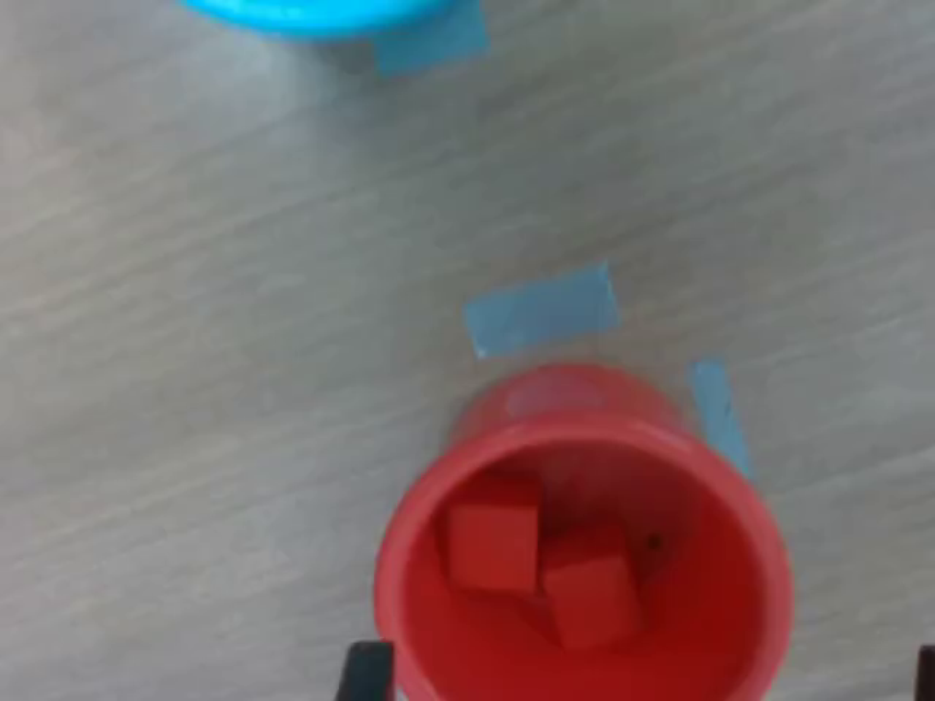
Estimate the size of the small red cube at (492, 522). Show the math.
Real span: about 3.3 cm
Opposite edges: (490, 590), (495, 477)
Span in the image = sqrt((495 - 490)^2 + (590 - 477)^2) = 113 px
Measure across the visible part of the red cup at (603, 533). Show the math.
Real span: about 8.6 cm
Opposite edges: (387, 533), (777, 533)
Span in the image = 777 - 387 = 390 px
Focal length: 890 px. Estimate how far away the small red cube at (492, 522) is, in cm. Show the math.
Distance = focal length * real span / span in the image = 890 * 3.3 / 113 = 26.0 cm
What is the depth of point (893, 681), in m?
0.29
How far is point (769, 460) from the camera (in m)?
0.27
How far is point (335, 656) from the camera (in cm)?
30.1
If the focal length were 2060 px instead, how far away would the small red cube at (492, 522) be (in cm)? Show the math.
Distance = focal length * real span / span in the image = 2060 * 3.3 / 113 = 60.2 cm
